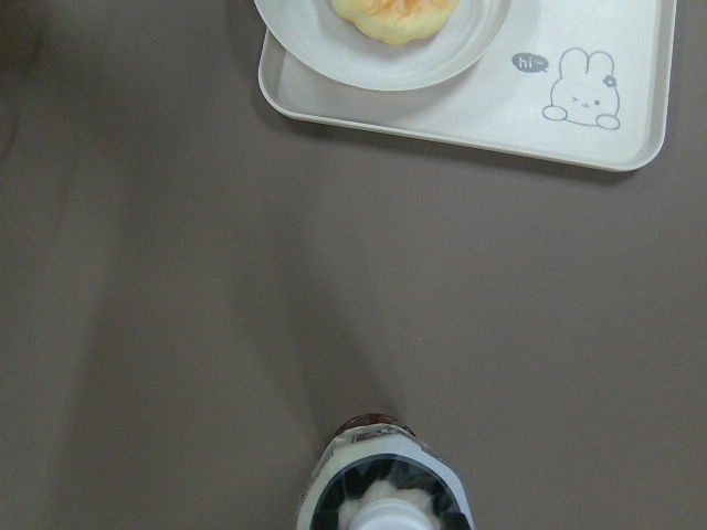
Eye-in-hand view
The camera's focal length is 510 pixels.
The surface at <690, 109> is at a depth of 15.7 inches.
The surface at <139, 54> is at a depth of 15.7 inches.
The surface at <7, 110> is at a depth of 15.4 inches.
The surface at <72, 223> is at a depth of 15.0 inches.
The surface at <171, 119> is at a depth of 15.4 inches.
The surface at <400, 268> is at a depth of 14.9 inches.
